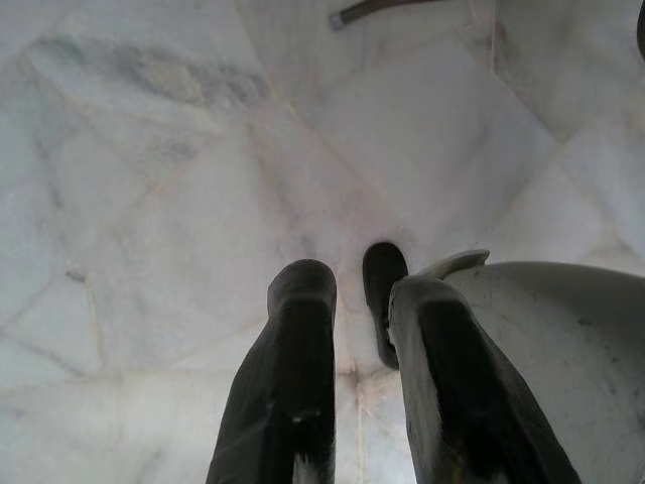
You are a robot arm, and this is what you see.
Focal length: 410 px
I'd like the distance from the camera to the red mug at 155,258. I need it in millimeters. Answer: Not in frame
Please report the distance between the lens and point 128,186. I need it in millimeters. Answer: 670 millimetres
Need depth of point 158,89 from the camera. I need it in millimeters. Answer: 677 millimetres
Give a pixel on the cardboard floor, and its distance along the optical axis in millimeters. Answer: Not in view
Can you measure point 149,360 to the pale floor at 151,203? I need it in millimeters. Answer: 253 millimetres
